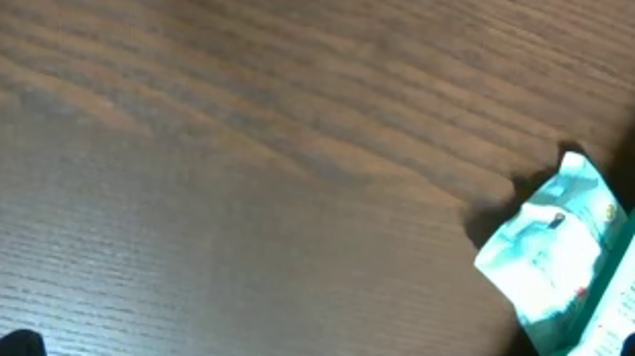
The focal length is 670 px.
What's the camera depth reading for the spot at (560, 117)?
Around 352 mm.

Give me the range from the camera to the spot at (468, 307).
Somewhere near 346 mm.

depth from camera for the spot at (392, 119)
It's about 331 mm away.

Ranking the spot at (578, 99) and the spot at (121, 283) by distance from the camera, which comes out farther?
That would be the spot at (578, 99).

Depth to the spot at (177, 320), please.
That's 312 mm.

